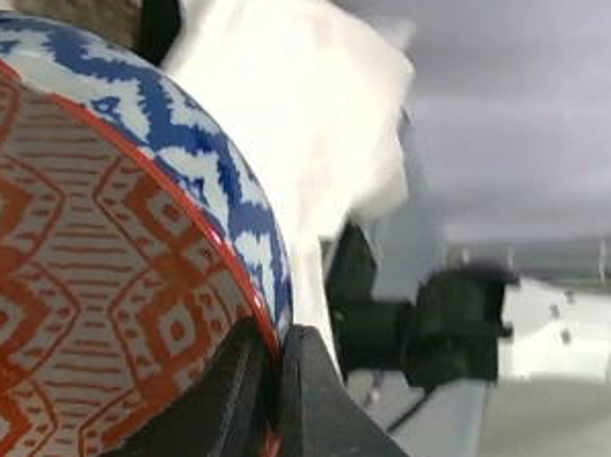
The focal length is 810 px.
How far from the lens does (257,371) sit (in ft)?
0.379

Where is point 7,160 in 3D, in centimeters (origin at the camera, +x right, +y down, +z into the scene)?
(-6.2, -1.4, 16.6)

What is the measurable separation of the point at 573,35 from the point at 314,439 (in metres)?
0.718

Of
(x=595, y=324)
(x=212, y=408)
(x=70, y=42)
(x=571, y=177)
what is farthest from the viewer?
(x=571, y=177)

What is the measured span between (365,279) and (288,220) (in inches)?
6.38

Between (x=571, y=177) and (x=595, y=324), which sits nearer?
(x=595, y=324)

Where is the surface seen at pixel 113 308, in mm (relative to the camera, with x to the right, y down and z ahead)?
(-42, 18, 178)

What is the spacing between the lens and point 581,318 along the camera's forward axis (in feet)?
1.896

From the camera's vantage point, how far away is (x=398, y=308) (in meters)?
0.642

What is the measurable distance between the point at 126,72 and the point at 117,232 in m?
0.053

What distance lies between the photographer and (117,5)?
0.265 m

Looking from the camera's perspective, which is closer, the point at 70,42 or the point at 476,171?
the point at 70,42

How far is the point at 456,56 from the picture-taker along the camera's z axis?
782 mm

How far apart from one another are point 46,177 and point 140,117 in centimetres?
5.7

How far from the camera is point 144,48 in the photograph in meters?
0.376

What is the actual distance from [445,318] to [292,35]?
0.238m

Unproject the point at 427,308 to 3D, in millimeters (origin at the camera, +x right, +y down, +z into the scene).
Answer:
(93, 61, 613)

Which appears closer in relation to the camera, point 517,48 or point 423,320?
point 423,320

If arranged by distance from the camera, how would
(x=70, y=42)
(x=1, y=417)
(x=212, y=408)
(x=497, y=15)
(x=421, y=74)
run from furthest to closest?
1. (x=421, y=74)
2. (x=497, y=15)
3. (x=1, y=417)
4. (x=70, y=42)
5. (x=212, y=408)

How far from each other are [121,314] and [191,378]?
2.1 centimetres

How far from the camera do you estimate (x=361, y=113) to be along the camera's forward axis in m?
0.633

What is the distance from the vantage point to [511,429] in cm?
142.5

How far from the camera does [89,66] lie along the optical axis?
0.123 meters
